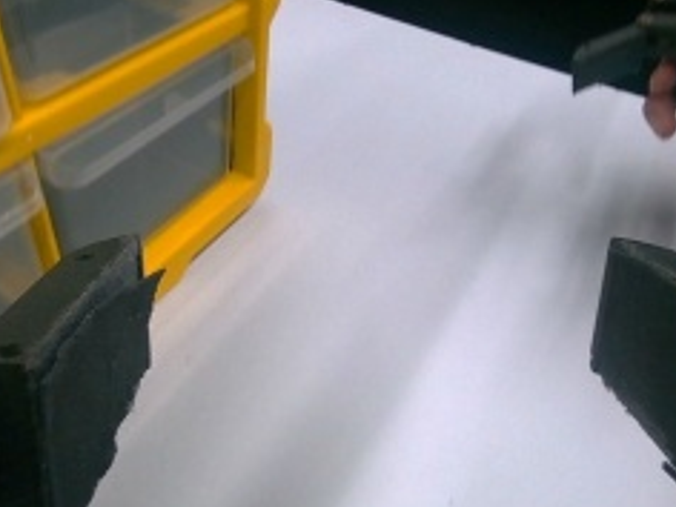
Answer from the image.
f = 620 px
- Guess how far the organizer at [138, 50] is from the lens. (in centimeters) Number only.
= 22.6
- Can you estimate how far the spot at [133, 336] is from the organizer at [138, 50] in centimeters? Number only.
= 16.5
- I need the actual distance from the spot at [136, 64] to the spot at [422, 158], not the on-screen one. (in centimeters) Number only.
= 22.5
- Which one is closer to the lens, the spot at [133, 336] or the spot at [136, 64], in this image?
= spot at [133, 336]
- depth from camera for the spot at [227, 253]
(in centimeters) Number only.
= 32.7
- From where the camera stands, is the spot at [207, 153] or the spot at [422, 158] closer?
= spot at [207, 153]
- Give the depth of the spot at [193, 436] relative to the camera. (in centimeters) Number only.
= 25.5
- How far from the camera would you say the spot at [305, 282] is in centimeters? Number only.
= 32.1
